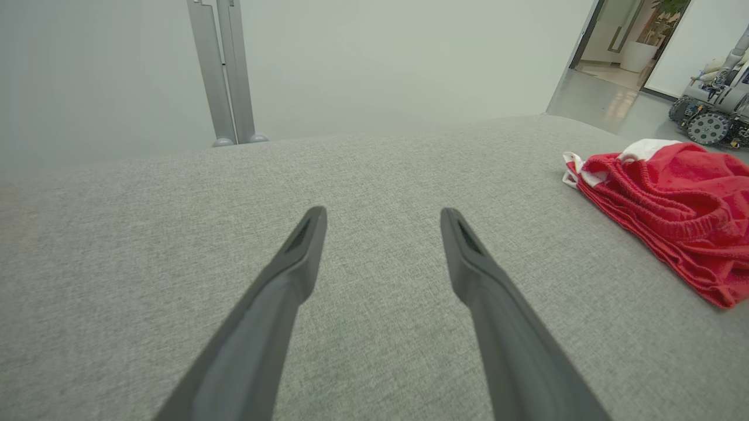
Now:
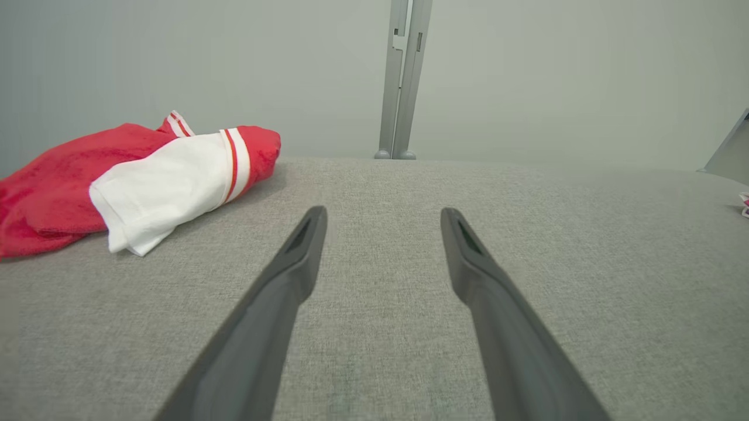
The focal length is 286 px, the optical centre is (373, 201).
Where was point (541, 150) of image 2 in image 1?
[402, 116]
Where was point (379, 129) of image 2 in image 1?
[210, 114]
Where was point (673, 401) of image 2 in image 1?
out of view
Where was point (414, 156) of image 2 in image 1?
[266, 139]
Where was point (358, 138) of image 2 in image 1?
[185, 130]
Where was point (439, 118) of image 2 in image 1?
[284, 93]
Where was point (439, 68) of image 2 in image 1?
[266, 30]
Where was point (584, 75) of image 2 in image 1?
[426, 32]
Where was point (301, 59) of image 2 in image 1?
[60, 31]
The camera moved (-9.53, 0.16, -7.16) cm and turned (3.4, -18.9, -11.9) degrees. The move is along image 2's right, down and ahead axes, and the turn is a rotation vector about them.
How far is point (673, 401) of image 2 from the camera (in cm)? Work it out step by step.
Match in image 1: out of view, so can't triangulate
Depth ≈ 15.3 cm
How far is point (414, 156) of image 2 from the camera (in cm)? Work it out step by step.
Match in image 1: (266, 139)
Lens distortion: small
Corrected for the turn = (266, 139) rotated by (-3.4, 18.9, 11.9) degrees = (377, 150)
Disparity in x = 377 − 414 = -37 px
Pixels from centre = 377 − 373 = 4 px
Depth = (focal length × move right − pixels from centre × move ahead) ÷ disparity = (286 × (-9.53) − 4 × (-7.16)) ÷ (-37) = (-2725.58 − (-28.64)) ÷ (-37) = -2696.94 ÷ (-37) = 72.9 cm
